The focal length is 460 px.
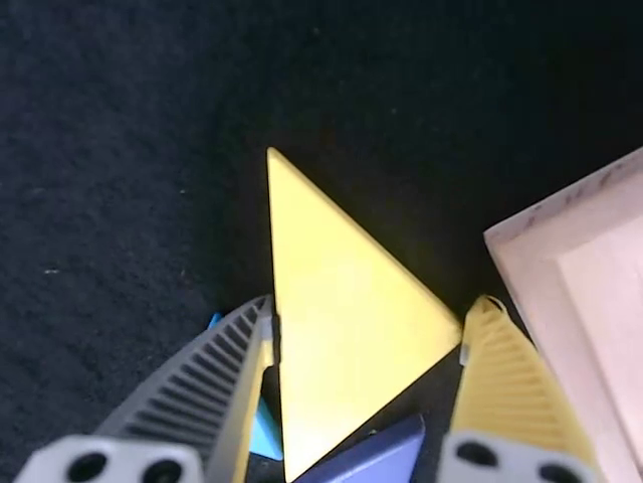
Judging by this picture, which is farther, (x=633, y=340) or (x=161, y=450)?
(x=633, y=340)

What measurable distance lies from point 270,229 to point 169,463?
0.163ft

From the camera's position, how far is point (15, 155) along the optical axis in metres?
0.089

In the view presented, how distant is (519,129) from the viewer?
0.094 meters

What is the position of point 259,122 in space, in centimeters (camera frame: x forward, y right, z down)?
(9.1, -1.0, -2.2)

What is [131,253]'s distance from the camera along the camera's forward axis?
0.099 meters

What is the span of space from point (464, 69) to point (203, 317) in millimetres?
78

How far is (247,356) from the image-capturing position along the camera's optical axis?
9.9 cm

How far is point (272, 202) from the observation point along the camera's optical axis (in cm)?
9.8

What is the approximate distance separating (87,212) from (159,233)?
0.015 metres

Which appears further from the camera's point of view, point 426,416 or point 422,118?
point 426,416

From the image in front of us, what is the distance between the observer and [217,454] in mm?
77

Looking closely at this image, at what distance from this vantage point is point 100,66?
8.3cm

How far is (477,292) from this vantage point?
111mm

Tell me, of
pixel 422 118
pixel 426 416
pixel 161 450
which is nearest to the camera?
pixel 161 450

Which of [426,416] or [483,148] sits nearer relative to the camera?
[483,148]

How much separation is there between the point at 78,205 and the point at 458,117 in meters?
0.079

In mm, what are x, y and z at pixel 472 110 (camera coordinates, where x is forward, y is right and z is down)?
(92, 33, -25)

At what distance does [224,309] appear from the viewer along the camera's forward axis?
109 mm

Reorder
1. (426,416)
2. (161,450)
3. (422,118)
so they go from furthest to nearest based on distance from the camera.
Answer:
(426,416) → (422,118) → (161,450)

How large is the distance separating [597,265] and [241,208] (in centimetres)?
7.8

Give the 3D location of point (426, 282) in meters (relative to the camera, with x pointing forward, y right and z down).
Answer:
(0.108, 0.027, 0.011)
